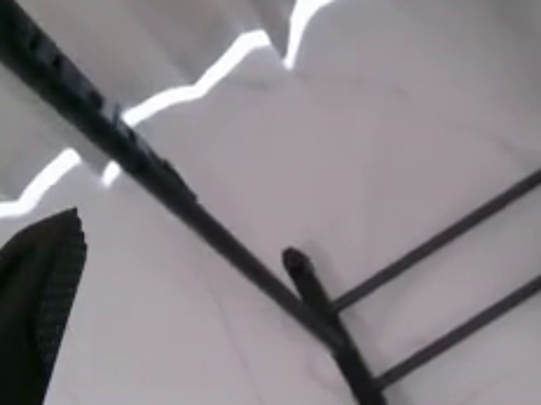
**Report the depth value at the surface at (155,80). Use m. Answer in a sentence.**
The depth of the surface at (155,80) is 1.43m.

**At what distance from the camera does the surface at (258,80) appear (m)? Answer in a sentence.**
The surface at (258,80) lies at roughly 1.42m from the camera.

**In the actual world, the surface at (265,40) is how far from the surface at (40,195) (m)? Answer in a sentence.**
In the real scene, the surface at (265,40) and the surface at (40,195) are separated by 0.52m, point to point.

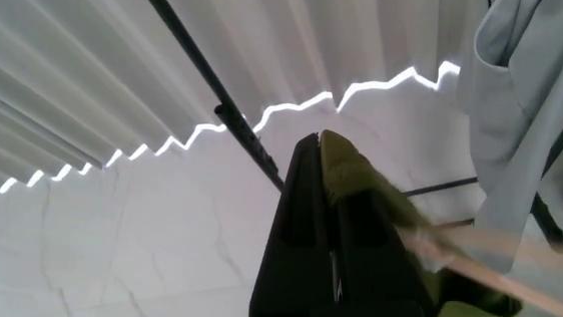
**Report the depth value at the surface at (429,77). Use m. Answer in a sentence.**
The depth of the surface at (429,77) is 1.34m.

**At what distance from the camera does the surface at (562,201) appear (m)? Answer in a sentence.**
The surface at (562,201) lies at roughly 0.98m from the camera.

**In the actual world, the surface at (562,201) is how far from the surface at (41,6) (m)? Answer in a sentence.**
In the real scene, the surface at (562,201) and the surface at (41,6) are separated by 1.72m, point to point.

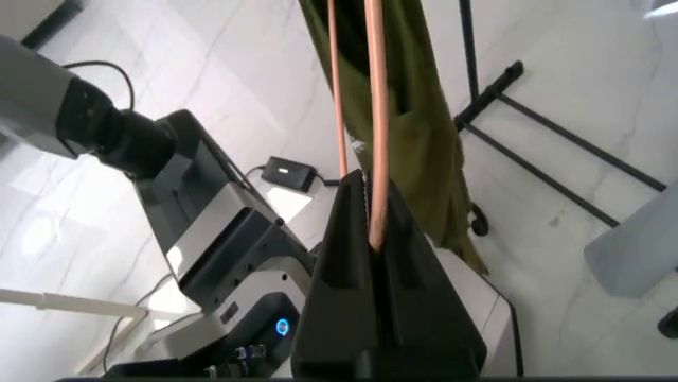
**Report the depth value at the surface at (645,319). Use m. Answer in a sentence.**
The depth of the surface at (645,319) is 0.75m.

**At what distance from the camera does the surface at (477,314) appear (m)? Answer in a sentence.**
The surface at (477,314) lies at roughly 0.66m from the camera.

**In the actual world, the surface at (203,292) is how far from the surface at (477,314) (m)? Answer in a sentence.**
In the real scene, the surface at (203,292) and the surface at (477,314) are separated by 0.51m, point to point.

